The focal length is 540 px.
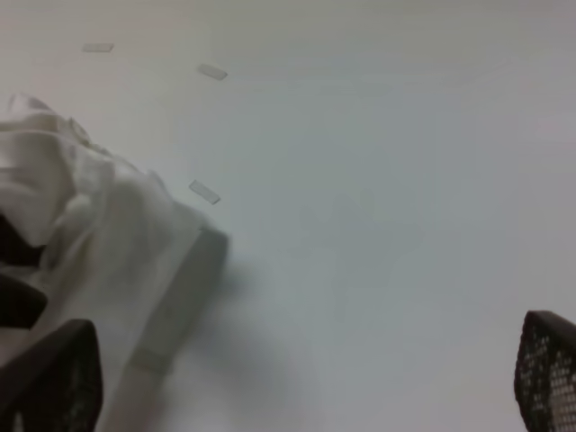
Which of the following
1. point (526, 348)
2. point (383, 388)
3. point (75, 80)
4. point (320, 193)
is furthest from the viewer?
point (75, 80)

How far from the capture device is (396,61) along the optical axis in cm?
51.9

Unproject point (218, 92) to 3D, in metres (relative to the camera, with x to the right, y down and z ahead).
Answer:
(-0.064, -0.121, 0.514)

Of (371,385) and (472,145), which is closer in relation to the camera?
(371,385)

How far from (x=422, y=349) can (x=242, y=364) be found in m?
0.120

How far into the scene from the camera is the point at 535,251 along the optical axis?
39.4 centimetres

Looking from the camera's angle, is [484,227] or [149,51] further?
[149,51]

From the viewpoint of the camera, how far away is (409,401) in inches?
13.46

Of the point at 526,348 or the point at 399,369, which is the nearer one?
the point at 526,348

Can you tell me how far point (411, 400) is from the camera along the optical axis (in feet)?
1.122

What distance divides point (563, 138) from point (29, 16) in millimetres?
556

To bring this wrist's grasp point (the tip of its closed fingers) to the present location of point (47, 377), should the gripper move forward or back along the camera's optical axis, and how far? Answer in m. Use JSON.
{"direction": "back", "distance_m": 0.024}

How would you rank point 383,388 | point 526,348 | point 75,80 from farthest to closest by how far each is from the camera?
1. point 75,80
2. point 383,388
3. point 526,348

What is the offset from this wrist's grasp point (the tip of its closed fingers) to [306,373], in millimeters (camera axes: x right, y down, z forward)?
(9, 70, 237)

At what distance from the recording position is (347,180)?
0.443 m

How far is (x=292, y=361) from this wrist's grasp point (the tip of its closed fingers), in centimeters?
25.0

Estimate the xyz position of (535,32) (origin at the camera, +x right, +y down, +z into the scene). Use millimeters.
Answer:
(240, -179, 526)

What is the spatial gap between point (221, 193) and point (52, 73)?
0.786ft

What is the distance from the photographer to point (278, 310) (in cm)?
38.3

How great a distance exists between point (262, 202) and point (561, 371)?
0.344 meters

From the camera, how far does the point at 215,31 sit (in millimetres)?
565

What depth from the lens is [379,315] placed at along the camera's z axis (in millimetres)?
375

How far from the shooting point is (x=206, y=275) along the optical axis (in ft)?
1.320

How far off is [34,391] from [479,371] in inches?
12.33

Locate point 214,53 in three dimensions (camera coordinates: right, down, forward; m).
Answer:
(-0.071, -0.166, 0.545)

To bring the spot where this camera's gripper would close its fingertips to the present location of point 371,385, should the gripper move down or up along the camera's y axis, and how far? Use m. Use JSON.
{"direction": "down", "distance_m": 0.075}

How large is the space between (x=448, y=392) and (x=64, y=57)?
1.570ft
